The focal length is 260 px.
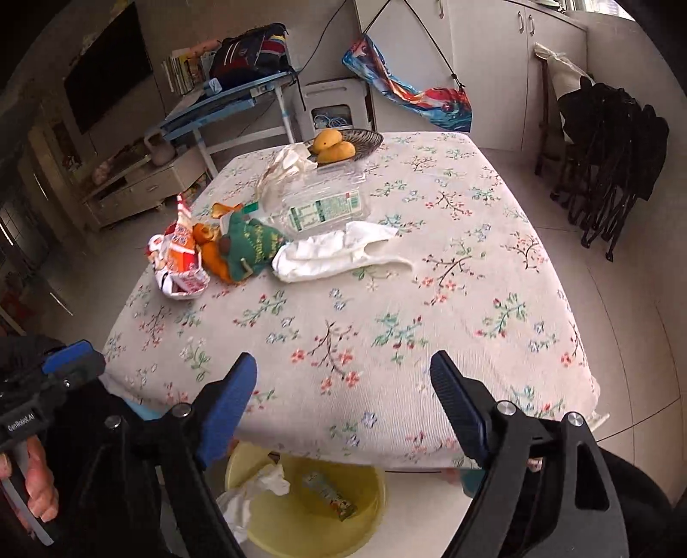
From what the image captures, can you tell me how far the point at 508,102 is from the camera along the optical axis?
0.850m

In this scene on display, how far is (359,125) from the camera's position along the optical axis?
1.127 m

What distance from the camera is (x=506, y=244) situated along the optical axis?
22.9 cm

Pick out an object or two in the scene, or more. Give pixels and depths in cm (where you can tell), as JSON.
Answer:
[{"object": "white bag", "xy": [335, 253], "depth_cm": 24.6}, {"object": "clear bottle", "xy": [318, 202]}, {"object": "green pouch", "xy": [253, 245], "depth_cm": 24.3}, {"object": "yellow bin", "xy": [301, 515]}, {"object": "blue desk", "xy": [232, 103], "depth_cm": 88.4}]

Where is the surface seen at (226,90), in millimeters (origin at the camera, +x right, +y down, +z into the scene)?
(-486, -823, 788)

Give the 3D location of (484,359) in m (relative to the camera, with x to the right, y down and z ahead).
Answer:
(0.101, 0.051, 0.165)

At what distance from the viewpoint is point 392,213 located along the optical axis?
0.965 feet

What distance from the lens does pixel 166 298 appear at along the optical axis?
0.271 metres

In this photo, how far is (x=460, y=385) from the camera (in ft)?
0.278

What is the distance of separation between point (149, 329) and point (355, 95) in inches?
49.18

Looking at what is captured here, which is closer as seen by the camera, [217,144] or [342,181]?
[342,181]

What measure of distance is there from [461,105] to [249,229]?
1.202 m

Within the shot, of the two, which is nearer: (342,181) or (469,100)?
(342,181)

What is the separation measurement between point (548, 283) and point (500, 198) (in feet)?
0.463

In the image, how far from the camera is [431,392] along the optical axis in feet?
0.530

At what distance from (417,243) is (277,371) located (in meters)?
0.178

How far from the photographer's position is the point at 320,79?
110.3cm

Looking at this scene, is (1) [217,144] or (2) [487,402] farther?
(1) [217,144]
